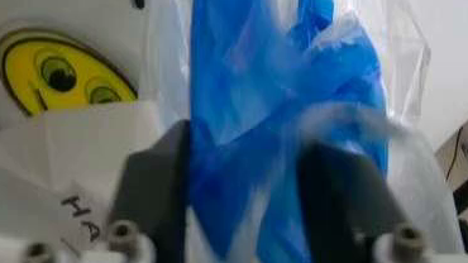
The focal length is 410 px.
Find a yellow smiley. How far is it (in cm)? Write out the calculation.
Position in the image: (51, 72)
Edges: (0, 76), (105, 61)
Apparent size = √((105 - 0)² + (76 - 61)²) = 106 px
True size ≈ 7.1 cm
Depth = focal length × true size / apparent size = 410 × 7.1 / 106 = 27.5 cm
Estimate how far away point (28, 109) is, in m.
0.287
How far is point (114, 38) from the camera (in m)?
0.268
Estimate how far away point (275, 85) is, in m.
0.133
